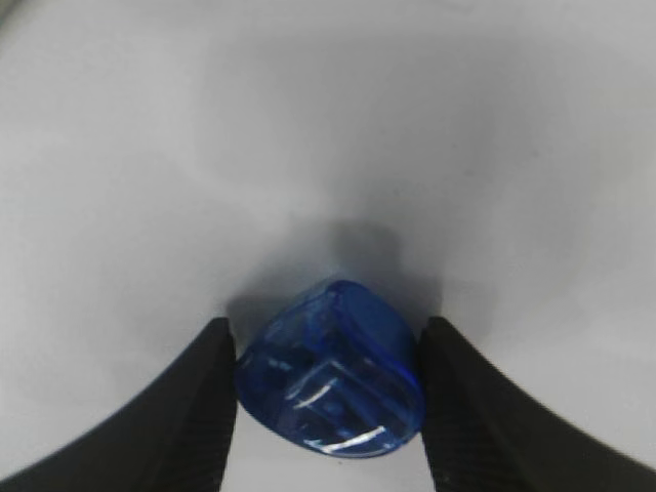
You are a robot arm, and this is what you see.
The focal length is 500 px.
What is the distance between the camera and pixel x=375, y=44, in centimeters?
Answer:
8.8 centimeters
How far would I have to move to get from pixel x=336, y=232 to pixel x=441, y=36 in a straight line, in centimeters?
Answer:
4.3 centimeters
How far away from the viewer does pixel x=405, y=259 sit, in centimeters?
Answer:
11.0 centimeters
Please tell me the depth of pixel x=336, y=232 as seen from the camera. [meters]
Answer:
0.107 meters
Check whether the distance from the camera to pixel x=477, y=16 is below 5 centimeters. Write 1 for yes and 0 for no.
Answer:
0
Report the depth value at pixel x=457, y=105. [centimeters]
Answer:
9.3 centimeters
